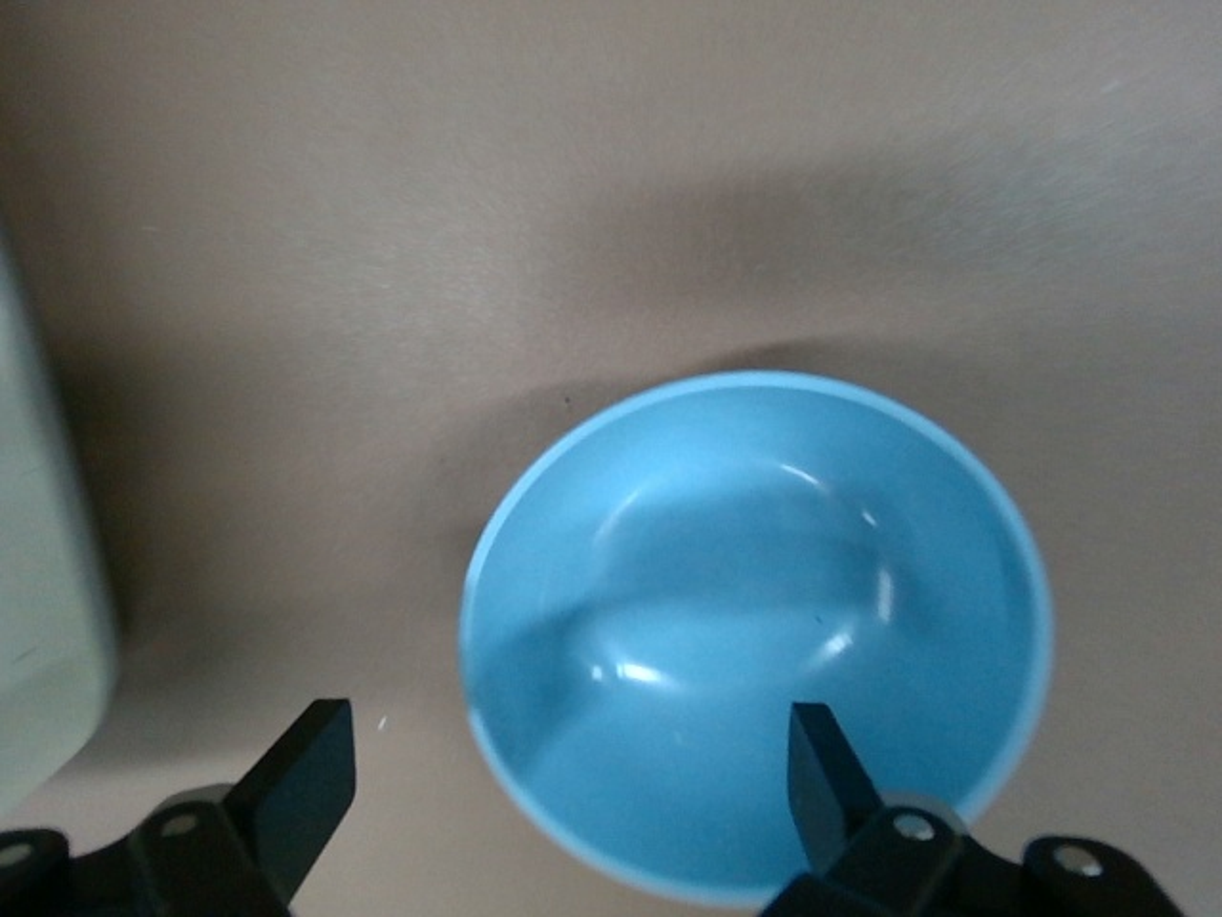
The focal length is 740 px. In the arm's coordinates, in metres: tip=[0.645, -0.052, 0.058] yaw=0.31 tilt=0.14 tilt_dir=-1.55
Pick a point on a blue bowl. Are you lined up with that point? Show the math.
Blue bowl: at (739, 545)
Where the gripper would land: (585, 659)
Error right in the picture ≈ 0.043 m
Error up in the picture ≈ 0.031 m
Picture right, in the arm's axes = (cos(yaw), sin(yaw)) = (cos(0.31), sin(0.31)) = (0.952, 0.305)
Picture up, in the arm's axes = (-sin(yaw), cos(yaw)) = (-0.305, 0.952)
Move = error right · picture right + error up · picture up = 0.043 · (0.952, 0.305) + 0.031 · (-0.305, 0.952) = (0.031, 0.043) m
New position = tip + move = (0.645, -0.052) + (0.031, 0.043) = (0.676, -0.009) m
Distance to move = √(0.031² + 0.043²) = 0.053 m
Lined up (within 0.02 m)? 0.053 ≥ 0.02, so no
